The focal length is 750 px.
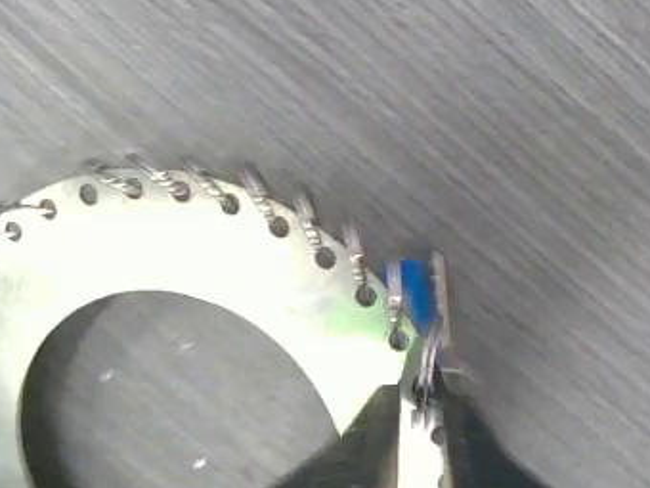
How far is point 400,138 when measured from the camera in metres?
0.200

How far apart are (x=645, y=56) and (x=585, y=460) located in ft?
0.356

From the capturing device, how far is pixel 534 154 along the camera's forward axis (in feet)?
0.639

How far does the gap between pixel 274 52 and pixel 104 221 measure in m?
0.062

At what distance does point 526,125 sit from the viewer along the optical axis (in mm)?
195

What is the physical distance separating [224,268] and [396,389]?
70mm

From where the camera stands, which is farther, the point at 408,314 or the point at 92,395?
the point at 92,395

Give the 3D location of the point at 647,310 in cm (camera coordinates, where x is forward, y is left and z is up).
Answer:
(19.0, -8.6, -1.8)

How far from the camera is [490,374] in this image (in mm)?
196

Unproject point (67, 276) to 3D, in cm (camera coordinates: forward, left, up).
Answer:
(20.4, 6.6, -0.9)

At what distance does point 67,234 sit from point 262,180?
2.03 inches

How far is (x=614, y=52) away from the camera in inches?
7.56

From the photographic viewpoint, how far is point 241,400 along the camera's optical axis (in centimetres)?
20.5

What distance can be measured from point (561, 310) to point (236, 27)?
0.113 m

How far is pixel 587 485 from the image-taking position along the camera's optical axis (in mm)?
192

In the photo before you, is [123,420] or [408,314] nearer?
[408,314]

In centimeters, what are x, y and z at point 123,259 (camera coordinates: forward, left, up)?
(20.2, 5.1, -0.4)

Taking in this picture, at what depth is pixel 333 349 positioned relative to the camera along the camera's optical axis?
195mm

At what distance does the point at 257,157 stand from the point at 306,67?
2.7 centimetres

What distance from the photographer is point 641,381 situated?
0.190m
